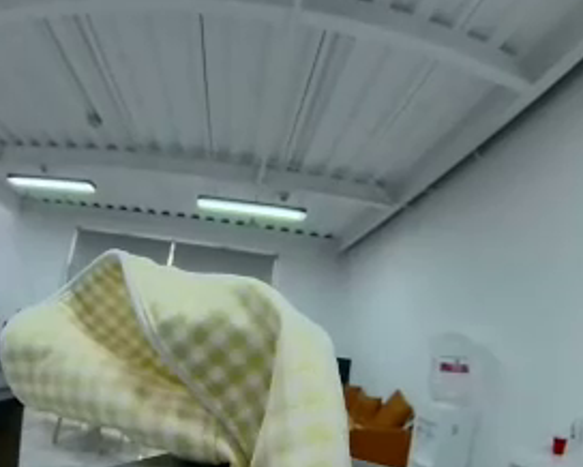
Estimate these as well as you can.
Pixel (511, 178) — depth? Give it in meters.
2.13
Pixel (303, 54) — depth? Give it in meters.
2.02
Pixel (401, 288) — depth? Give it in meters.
3.32
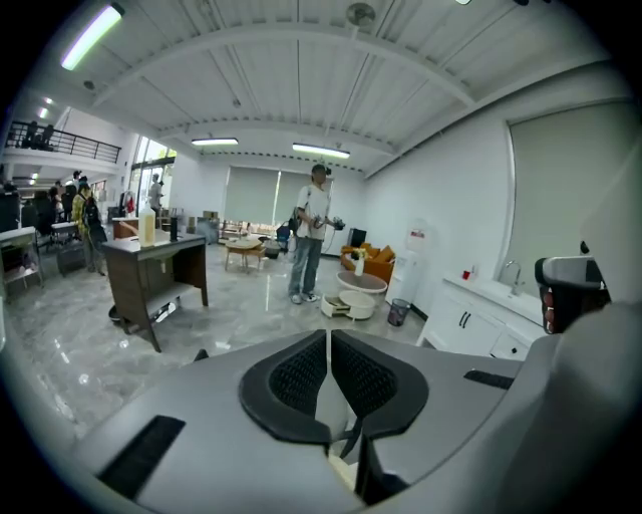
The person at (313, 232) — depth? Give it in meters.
1.71
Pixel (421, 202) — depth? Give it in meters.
2.09
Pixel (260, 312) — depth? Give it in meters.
1.49
